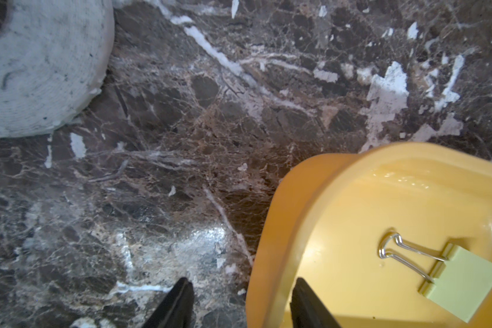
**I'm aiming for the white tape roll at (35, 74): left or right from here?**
left

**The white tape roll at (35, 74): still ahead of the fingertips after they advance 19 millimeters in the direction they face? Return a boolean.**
true

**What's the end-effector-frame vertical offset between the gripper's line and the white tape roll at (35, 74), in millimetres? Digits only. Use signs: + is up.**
86

